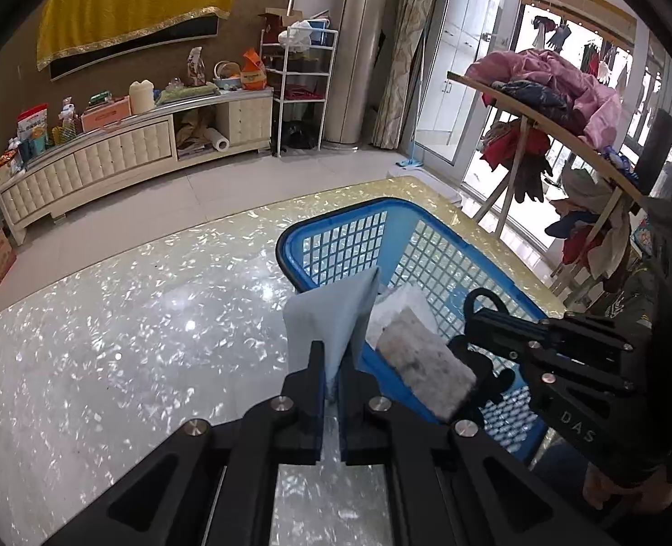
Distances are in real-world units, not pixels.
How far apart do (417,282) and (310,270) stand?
132 mm

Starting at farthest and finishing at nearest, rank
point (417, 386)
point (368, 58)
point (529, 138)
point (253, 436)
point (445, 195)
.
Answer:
1. point (368, 58)
2. point (445, 195)
3. point (529, 138)
4. point (417, 386)
5. point (253, 436)

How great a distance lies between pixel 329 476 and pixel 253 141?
162.3 cm

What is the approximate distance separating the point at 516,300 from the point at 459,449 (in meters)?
0.22

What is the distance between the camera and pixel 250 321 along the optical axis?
1.017ft

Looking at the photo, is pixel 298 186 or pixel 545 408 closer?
pixel 545 408

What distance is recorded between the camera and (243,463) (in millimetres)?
50

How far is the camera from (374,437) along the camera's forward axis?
2.58 inches

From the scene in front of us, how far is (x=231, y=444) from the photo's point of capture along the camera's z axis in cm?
6.0

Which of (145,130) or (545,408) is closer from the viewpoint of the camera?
(545,408)

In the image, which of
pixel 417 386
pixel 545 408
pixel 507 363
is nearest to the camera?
pixel 545 408

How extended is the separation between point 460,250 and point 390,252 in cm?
8.8

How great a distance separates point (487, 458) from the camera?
49 mm

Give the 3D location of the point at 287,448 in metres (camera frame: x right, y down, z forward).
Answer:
(-0.013, 0.046, 0.062)

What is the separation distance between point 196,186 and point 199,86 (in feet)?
1.77

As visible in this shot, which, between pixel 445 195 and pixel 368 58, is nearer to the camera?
pixel 445 195

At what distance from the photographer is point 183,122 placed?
1227 millimetres

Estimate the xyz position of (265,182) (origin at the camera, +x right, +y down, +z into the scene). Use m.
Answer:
(-0.350, -0.449, 1.303)

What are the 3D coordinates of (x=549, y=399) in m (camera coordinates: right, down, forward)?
(0.089, 0.052, 0.081)

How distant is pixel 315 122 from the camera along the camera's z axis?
5.287 feet

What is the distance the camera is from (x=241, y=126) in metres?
1.32

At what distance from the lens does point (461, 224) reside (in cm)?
52.6

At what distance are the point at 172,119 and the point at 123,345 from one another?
4.203ft
